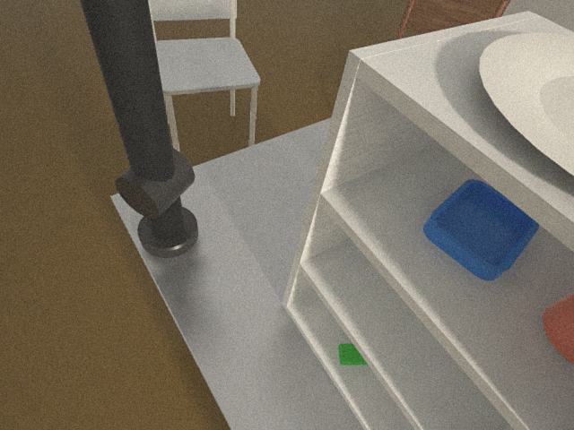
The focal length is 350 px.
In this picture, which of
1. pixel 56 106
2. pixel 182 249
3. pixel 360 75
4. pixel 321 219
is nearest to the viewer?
pixel 360 75

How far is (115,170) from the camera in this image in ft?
5.654

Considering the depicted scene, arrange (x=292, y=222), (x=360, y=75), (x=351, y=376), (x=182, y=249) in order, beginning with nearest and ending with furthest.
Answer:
(x=360, y=75), (x=351, y=376), (x=182, y=249), (x=292, y=222)

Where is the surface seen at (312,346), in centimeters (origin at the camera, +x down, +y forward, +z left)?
(24.2, 64.0, -4.7)

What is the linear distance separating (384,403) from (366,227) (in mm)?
374

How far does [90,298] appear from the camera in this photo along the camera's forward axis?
1316 millimetres

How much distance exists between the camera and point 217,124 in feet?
6.677

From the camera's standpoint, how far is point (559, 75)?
304mm

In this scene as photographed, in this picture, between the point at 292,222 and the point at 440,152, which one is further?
the point at 292,222

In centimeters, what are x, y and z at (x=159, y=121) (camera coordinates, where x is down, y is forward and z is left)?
(-13.6, 50.4, 18.6)

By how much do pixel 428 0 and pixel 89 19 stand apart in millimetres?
1736

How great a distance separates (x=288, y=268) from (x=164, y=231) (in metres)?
0.266

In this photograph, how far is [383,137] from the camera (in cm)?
40.5

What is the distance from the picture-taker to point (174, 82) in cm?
145.6

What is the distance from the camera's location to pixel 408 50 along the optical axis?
0.308 m

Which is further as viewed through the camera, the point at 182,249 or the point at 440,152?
the point at 182,249

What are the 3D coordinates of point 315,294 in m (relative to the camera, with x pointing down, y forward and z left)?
(0.161, 0.703, -0.057)

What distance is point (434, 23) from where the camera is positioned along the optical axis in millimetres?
1699

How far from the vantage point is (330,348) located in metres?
0.639

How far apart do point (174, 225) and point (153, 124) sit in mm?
248

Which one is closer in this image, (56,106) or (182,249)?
(182,249)

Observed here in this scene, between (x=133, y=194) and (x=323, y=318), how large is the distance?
41.6 centimetres

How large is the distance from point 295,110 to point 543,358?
206.4cm
